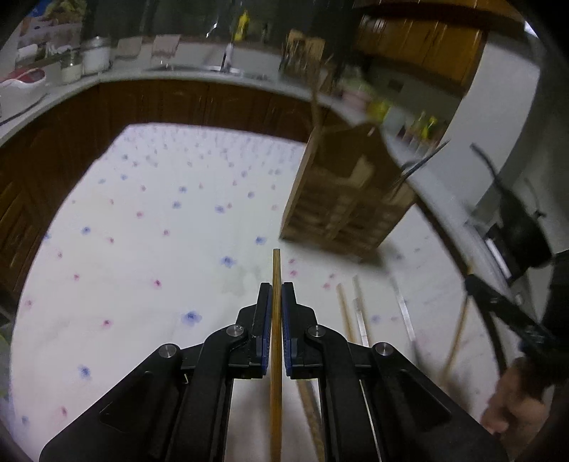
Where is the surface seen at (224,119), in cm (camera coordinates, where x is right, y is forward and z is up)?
(-28.3, 111.9, 65.2)

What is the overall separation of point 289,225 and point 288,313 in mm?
192

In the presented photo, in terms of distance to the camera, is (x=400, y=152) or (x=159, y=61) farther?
(x=159, y=61)

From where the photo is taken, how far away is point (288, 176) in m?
0.429

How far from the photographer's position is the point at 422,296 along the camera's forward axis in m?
0.300

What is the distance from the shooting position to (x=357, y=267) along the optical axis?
12.10 inches

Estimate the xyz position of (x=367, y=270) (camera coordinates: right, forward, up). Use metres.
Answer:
(0.142, 0.308, -0.057)

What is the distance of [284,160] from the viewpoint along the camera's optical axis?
47.1cm

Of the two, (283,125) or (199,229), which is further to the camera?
(283,125)

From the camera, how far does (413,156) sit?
0.813m

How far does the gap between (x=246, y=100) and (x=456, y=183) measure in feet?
3.698

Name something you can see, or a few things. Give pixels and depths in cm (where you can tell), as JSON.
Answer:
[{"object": "brown wooden chopstick", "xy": [275, 269]}, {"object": "white floral cloth", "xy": [142, 231], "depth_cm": 24.4}, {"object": "slatted wooden utensil holder", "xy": [341, 198], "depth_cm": 24.7}]

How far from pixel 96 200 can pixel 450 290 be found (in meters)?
0.649

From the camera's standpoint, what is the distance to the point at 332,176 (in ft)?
0.762

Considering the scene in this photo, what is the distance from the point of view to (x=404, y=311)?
0.270 metres

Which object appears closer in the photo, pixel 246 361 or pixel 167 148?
pixel 246 361

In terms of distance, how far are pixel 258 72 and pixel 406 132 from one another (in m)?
1.135

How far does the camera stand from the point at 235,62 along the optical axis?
1.243m
